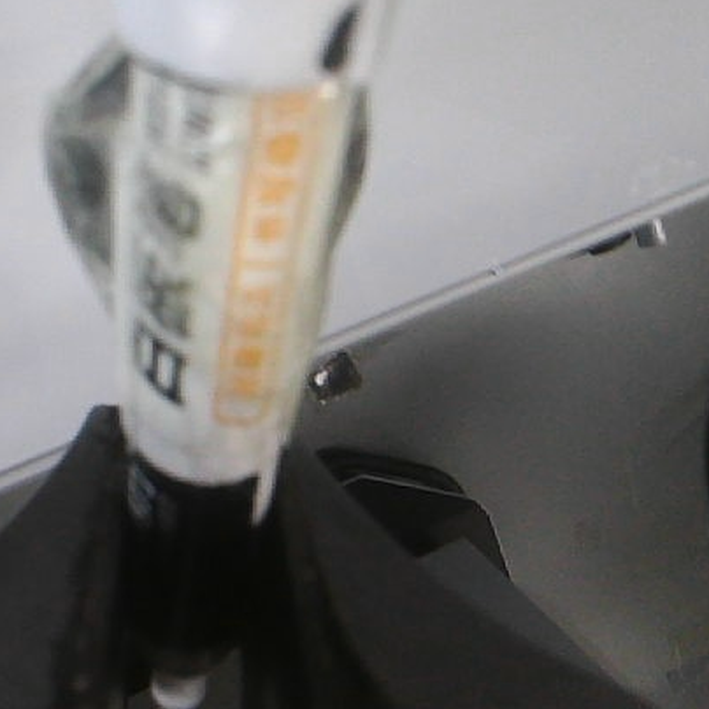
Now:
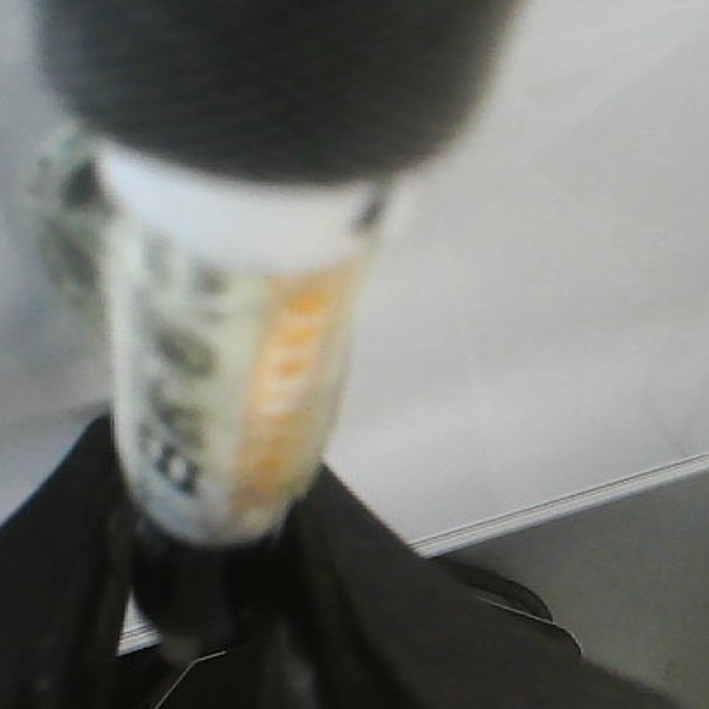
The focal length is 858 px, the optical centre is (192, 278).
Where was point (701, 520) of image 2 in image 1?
[585, 387]
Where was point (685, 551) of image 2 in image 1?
[574, 418]
